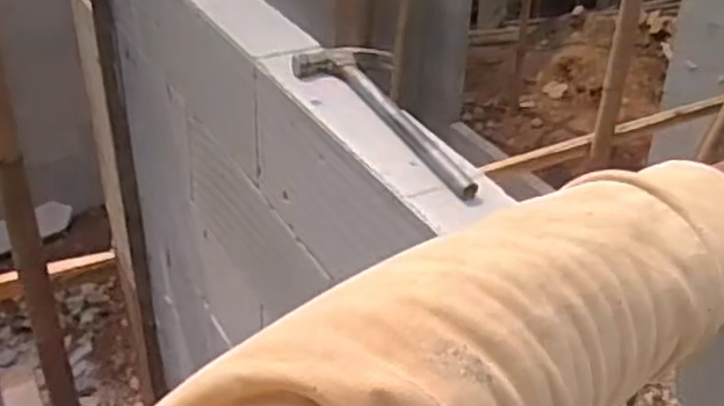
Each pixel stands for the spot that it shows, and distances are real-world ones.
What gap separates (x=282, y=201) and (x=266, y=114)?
0.120m

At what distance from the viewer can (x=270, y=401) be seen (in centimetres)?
18.6

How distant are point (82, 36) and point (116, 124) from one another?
0.922 ft

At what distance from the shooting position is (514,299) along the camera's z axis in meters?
0.223

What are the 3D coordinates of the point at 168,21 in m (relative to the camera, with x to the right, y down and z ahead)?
(-0.331, -0.311, 1.399)

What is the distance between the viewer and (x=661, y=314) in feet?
0.832

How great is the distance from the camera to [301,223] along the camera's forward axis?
42.62 inches

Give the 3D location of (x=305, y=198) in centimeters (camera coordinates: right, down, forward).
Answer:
(-7.2, -0.5, 104.9)

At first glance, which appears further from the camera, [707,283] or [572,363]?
[707,283]

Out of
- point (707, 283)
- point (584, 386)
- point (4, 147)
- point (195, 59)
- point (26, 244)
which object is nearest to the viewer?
point (584, 386)

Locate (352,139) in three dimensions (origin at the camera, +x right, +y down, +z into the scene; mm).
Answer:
(-11, -70, 902)

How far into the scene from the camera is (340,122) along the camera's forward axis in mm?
946

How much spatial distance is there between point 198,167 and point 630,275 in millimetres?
1258

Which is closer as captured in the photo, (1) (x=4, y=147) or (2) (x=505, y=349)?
(2) (x=505, y=349)

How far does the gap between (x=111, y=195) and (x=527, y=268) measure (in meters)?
2.067

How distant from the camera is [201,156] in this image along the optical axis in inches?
55.68

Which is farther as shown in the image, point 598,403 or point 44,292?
point 44,292

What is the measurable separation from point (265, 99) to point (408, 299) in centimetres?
88.7

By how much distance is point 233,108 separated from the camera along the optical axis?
3.977 feet

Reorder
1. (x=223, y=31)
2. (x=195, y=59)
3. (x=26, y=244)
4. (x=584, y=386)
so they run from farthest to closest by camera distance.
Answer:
(x=26, y=244), (x=195, y=59), (x=223, y=31), (x=584, y=386)

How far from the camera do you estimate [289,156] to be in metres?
1.053

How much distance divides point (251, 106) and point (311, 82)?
133 millimetres

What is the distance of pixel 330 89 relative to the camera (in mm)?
1015
